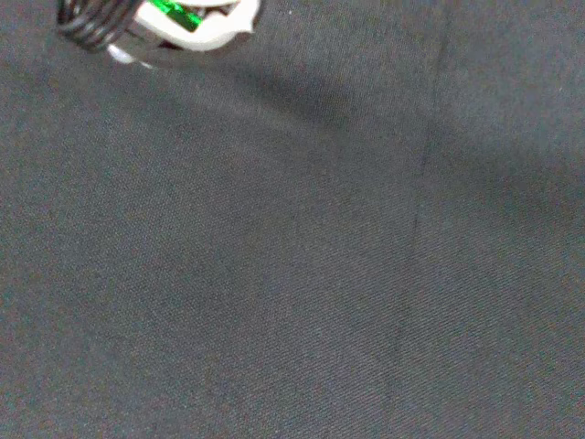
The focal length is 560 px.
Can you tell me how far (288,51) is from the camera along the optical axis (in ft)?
0.61

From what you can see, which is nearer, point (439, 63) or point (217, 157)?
point (217, 157)

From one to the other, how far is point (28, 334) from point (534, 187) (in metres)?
0.16

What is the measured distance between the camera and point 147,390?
147 mm

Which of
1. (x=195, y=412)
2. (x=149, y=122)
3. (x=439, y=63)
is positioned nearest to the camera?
(x=195, y=412)

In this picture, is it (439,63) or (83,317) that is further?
(439,63)

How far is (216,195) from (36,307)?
2.23 inches

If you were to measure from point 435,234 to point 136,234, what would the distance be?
92mm

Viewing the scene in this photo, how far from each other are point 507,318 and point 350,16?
11.4cm

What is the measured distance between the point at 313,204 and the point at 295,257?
0.02m

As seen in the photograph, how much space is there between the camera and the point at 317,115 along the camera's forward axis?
18.2 centimetres

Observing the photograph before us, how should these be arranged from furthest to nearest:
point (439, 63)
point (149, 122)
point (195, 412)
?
point (439, 63)
point (149, 122)
point (195, 412)

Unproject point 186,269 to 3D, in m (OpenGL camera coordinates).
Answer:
(-0.031, -0.014, -0.158)

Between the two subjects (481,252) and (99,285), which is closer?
(99,285)

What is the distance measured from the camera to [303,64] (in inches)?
7.31

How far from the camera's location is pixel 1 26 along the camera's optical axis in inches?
6.53

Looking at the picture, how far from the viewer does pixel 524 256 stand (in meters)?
0.18

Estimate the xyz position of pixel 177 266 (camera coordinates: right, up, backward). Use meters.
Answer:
(-0.033, -0.013, -0.158)

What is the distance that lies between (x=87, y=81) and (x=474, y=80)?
130 mm

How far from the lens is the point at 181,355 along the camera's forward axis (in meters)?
0.15

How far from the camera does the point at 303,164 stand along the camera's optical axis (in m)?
0.18

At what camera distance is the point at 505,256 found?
0.599 ft

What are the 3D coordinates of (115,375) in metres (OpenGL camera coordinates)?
(-0.047, -0.040, -0.146)
